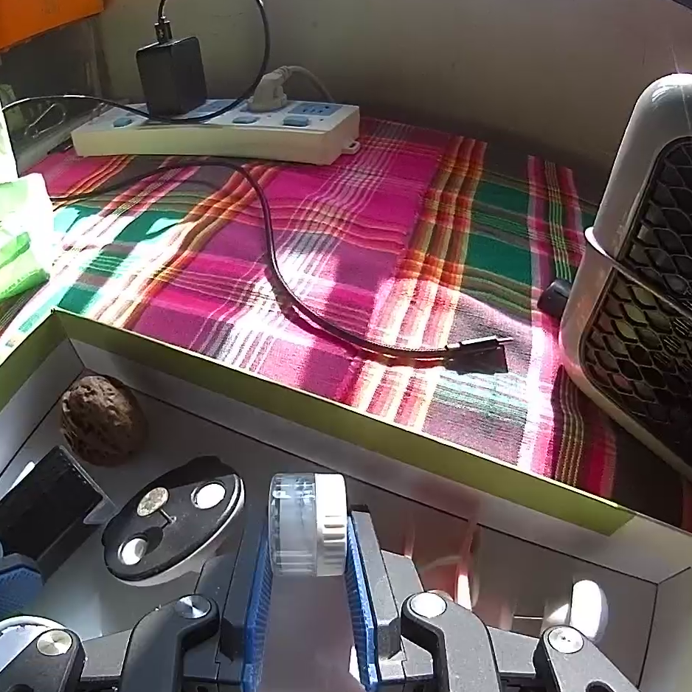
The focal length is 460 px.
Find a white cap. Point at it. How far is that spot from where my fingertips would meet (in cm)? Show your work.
Where the fingertips would meet: pixel (305, 530), depth ≈ 12.9 cm
White cap: pixel (307, 523), depth ≈ 10.5 cm
Ahead = object depth − fingertip depth = 10.5 − 12.9 = -2.4 cm
Right of the fingertips ≈ 0.0 cm
Down from the fingertips ≈ -0.9 cm
Straight-line distance = √(ahead² + right² + down²) = √((-2.4)² + 0.0² + (-0.9)²) = 2.6 cm
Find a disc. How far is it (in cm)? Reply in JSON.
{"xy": [174, 519], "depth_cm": 11.5}
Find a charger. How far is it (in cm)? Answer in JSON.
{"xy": [173, 77], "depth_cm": 28.0}
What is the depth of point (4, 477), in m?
0.147
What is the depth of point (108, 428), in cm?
13.3
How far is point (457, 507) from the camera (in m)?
0.127
